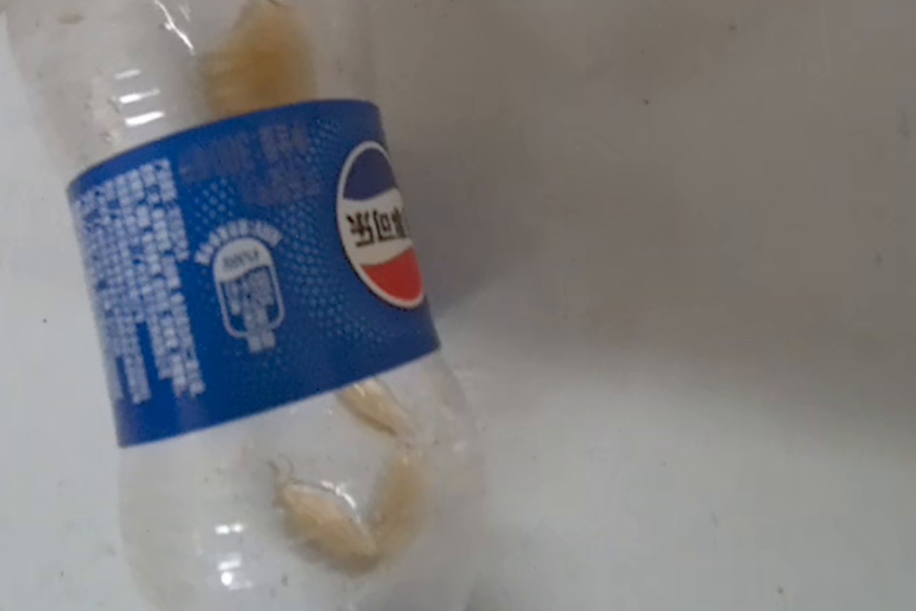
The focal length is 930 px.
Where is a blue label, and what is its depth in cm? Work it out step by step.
Pixel: (252, 267)
Opposite edges: (93, 304), (406, 224)
Size in the image = √((406 - 93)² + (304 - 224)²) = 323 px
True size ≈ 5.0 cm
Distance from the camera = focal length × true size / size in the image = 930 × 5.0 / 323 = 14.4 cm
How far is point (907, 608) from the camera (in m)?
0.163
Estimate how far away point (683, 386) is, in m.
0.175
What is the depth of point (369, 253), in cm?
14.1
